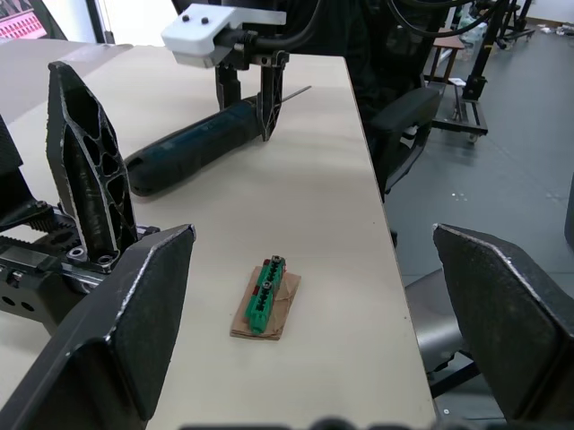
> Can you tell how much farther the camera is from the screwdriver at column 202, row 148 than from the block at column 266, row 298? Roughly is fine. Answer in a sentence.
Relative to the camera, the screwdriver at column 202, row 148 is deeper than the block at column 266, row 298 by 120 mm.
> Can you tell how much farther the camera is from the spot at column 326, row 279 than from the spot at column 108, row 227? Roughly is fine. Answer in a sentence.
Relative to the camera, the spot at column 326, row 279 is deeper than the spot at column 108, row 227 by 92 mm.
> Can you tell how much farther the camera is from the spot at column 355, row 221 than from the spot at column 91, row 164? Roughly is fine. Answer in a sentence.
Relative to the camera, the spot at column 355, row 221 is deeper than the spot at column 91, row 164 by 154 mm.
> Can you tell how much farther the camera is from the spot at column 378, row 231 than from the spot at column 25, row 333? Roughly is fine. Answer in a sentence.
Relative to the camera, the spot at column 378, row 231 is deeper than the spot at column 25, row 333 by 80 mm.
> Find the distance between the spot at column 373, row 236 and the camera. Roughly is fine. Answer in a sentence.
The distance between the lens and the spot at column 373, row 236 is 267 mm.
